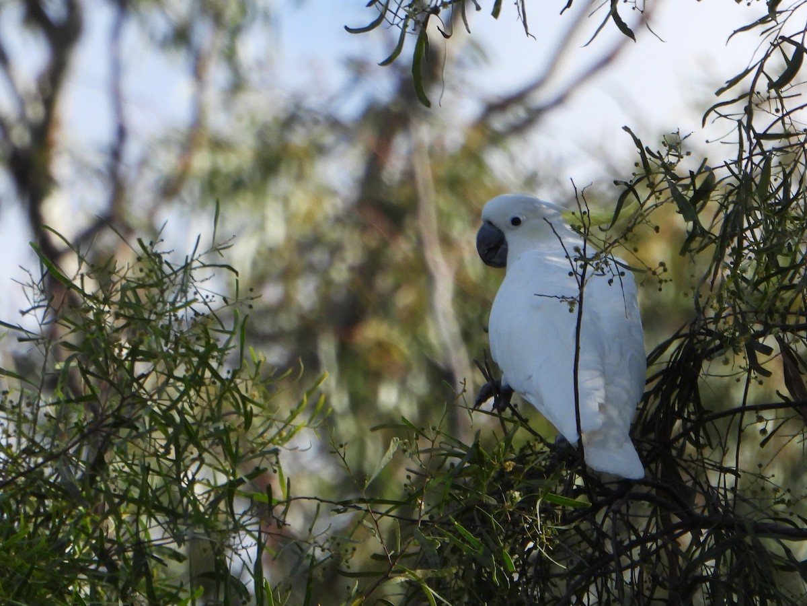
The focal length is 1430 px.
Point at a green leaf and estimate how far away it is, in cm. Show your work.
Location: (419, 66)
Endpoints: (420, 102), (427, 20)
Apparent size = sqrt((427 - 420)^2 + (102 - 20)^2) = 82 px
Actual size: about 10.5 cm
Distance from the camera = focal length * actual size / apparent size = 1430 * 10.5 / 82 = 183.1 cm
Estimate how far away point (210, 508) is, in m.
1.865
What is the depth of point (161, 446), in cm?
189.0
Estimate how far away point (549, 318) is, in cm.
239.2
